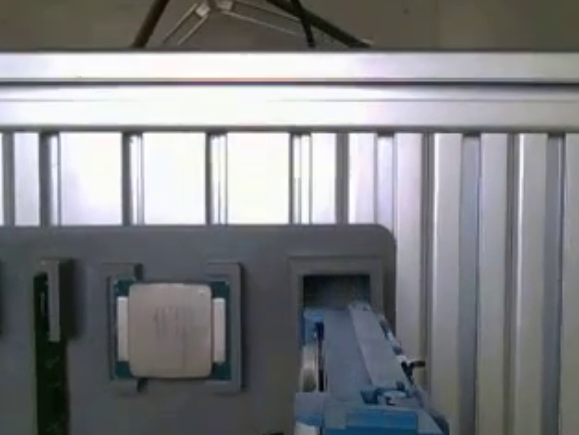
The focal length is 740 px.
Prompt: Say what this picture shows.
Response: A computer processor chip sits in a grey holder on a slotted metal surface, with a blue mechanical part beside it.

Prompt: Along the viewing direction, how far away is point <474, 380>, in inches?
Response: 13.5

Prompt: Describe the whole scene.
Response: A grey holder with rounded corners rests on a silver, grooved metal surface. A square processor chip sits in one of its recesses, with a dark upright strip in a slot to its left and a blue part on its right. Beyond the metal edge at the top, some dark and light bars are visible against a dull background.

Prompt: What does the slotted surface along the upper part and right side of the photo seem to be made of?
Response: Shiny silver metal

